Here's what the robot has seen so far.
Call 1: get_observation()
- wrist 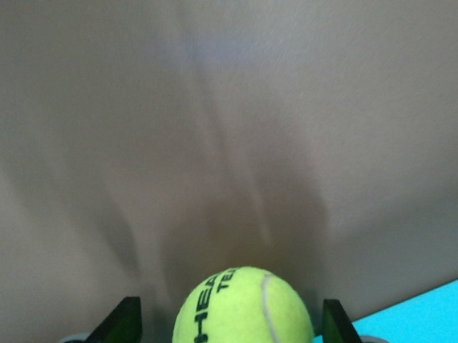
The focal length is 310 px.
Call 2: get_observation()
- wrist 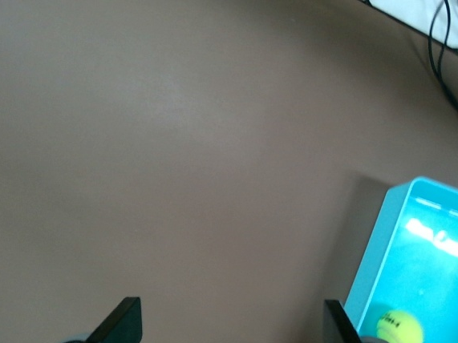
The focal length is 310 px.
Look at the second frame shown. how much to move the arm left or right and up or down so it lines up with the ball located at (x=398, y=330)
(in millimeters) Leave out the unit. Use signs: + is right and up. 227, -179
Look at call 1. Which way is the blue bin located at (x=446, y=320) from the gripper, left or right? right
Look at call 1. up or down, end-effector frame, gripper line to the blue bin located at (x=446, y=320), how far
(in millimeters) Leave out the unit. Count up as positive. -8
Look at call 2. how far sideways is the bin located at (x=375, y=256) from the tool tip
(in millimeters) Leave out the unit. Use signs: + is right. 192
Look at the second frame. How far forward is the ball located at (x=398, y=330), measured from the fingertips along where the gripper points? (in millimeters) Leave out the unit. 276
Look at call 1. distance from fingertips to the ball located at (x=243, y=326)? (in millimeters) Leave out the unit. 42
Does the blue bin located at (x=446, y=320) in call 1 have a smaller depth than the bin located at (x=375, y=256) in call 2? Yes
